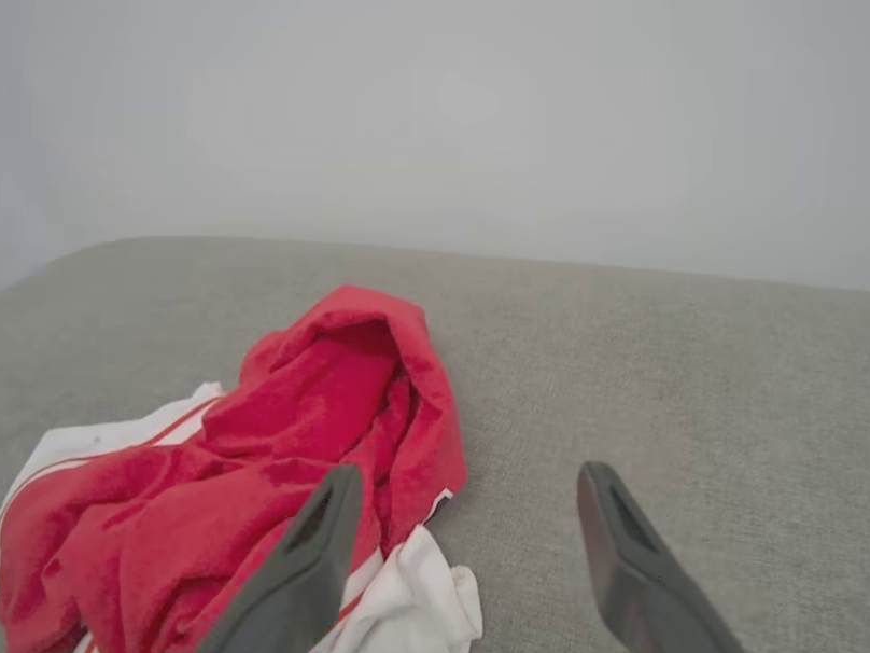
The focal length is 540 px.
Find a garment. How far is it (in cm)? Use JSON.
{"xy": [155, 499], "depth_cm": 19.3}
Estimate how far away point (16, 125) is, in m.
0.747
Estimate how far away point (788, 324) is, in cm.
33.1
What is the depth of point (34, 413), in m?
0.341
